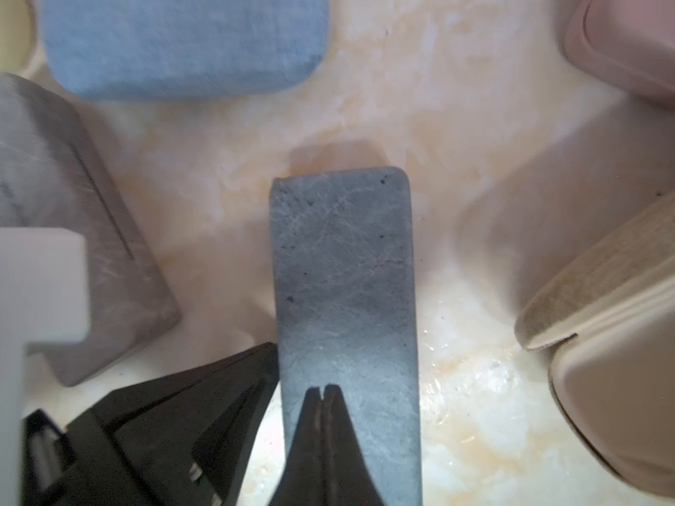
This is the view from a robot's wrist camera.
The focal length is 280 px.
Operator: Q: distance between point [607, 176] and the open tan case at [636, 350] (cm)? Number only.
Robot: 7.7
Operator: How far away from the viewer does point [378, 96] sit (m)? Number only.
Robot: 0.157
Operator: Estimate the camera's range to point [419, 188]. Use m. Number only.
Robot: 0.157
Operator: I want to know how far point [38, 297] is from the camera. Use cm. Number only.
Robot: 6.8
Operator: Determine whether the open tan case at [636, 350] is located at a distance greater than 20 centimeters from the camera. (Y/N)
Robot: N
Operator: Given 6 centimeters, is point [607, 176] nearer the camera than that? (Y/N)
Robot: N
